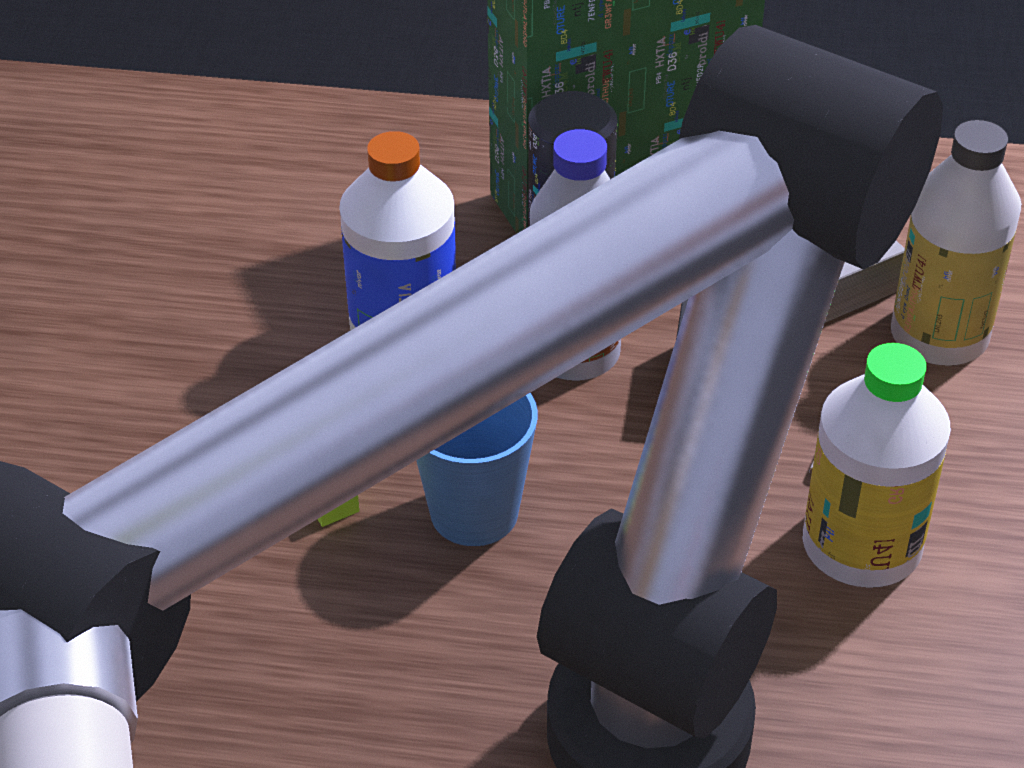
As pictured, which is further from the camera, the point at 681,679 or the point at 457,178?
the point at 457,178

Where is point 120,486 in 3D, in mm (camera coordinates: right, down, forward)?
(-158, 41, 788)

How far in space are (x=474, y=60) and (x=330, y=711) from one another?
5.503 feet

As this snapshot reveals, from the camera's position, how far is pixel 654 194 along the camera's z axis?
81.2 cm

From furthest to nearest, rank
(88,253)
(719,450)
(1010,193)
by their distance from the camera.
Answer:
(88,253) → (1010,193) → (719,450)

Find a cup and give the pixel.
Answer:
[481, 484]

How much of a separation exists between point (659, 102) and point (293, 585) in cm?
39.3

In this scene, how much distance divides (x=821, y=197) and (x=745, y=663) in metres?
0.25

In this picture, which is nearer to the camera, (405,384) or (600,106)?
(405,384)

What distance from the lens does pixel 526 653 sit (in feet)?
3.45

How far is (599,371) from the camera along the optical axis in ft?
3.92

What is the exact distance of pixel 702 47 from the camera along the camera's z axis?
122.3 centimetres

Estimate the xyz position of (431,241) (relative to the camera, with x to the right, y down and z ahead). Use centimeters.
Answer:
(-4.7, -8.4, 114.7)

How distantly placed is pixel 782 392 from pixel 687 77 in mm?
418

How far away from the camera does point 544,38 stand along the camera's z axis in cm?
116.6

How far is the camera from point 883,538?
1051 mm

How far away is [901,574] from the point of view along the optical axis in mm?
1080

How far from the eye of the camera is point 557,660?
3.102 ft
